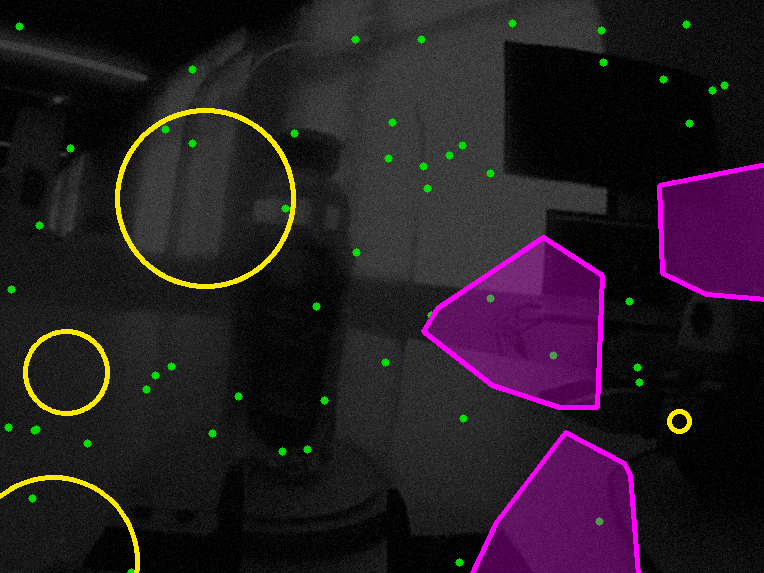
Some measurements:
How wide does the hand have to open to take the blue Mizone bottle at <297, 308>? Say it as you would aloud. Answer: Fifty-seven millimetres.
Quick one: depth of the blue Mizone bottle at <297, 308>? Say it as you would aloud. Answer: Two hundred forty-one millimetres.
